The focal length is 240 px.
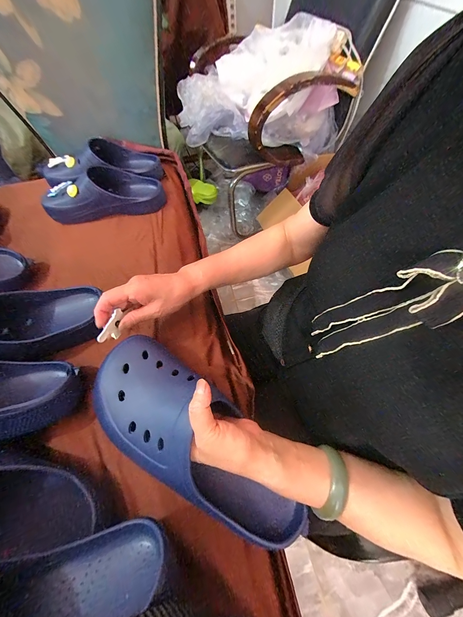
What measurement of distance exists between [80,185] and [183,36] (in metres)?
1.534

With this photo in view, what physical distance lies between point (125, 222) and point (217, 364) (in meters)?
0.397

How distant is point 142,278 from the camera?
311 mm

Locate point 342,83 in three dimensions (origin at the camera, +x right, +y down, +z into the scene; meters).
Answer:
(0.380, -0.772, 0.816)

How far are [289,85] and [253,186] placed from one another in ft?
2.402

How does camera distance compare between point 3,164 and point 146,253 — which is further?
point 3,164

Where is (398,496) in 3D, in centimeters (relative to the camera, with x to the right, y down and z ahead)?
(16.4, 18.5, 23.3)

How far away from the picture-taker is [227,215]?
1.410 meters

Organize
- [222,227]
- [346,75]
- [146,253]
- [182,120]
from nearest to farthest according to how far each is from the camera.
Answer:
[146,253] < [346,75] < [182,120] < [222,227]

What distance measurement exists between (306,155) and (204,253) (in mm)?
730

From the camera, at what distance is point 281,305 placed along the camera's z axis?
42.6cm

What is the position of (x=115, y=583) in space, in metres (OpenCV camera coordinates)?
(-0.101, 0.240, 0.207)

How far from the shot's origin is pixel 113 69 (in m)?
0.562

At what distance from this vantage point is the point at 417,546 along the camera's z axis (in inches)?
8.61

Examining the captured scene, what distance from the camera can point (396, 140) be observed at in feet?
0.698

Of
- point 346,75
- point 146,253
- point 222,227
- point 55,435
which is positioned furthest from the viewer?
point 222,227

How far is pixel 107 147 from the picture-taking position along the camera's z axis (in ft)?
1.880

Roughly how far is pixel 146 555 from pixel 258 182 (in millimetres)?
1656

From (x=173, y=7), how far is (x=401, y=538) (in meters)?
2.072

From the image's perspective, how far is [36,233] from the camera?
0.550 meters

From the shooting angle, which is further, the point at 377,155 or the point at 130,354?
the point at 130,354

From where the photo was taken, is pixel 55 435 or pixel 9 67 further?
pixel 9 67

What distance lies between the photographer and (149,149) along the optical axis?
0.618m
